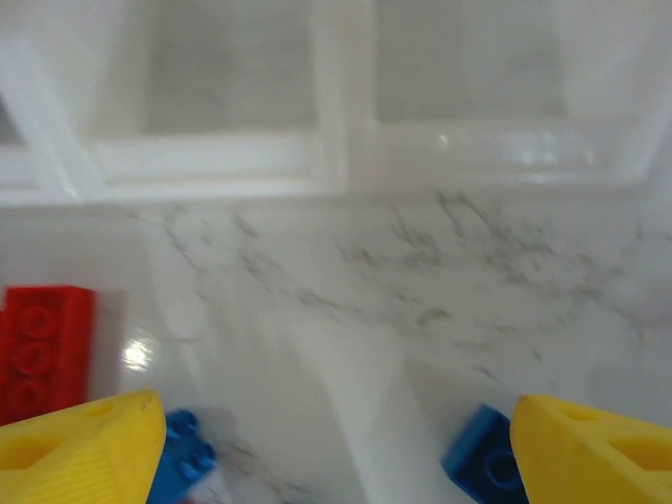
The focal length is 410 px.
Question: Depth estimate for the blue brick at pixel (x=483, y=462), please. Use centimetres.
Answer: 15.6 centimetres

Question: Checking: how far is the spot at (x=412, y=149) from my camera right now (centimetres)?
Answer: 16.4 centimetres

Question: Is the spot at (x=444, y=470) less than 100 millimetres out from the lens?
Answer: no

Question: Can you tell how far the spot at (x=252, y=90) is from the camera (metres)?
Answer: 0.220 metres

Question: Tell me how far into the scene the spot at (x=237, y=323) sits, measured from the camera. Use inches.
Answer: 7.7 inches

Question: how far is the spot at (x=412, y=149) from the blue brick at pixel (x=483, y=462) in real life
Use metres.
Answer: 0.124 metres

